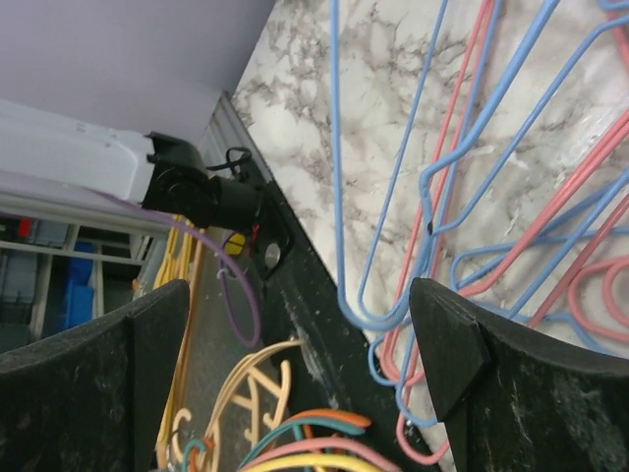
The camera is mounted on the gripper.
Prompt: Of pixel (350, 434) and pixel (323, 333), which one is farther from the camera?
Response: Pixel (323, 333) is more distant.

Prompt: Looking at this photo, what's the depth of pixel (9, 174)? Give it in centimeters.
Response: About 60.9 cm.

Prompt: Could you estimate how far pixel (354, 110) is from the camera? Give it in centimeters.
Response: Around 38.5 cm.

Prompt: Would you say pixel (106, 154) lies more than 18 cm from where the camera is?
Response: Yes

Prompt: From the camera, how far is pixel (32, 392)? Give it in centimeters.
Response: Depth: 6.5 cm.

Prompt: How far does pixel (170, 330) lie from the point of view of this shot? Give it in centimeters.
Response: The camera is 12.9 cm from pixel (170, 330).

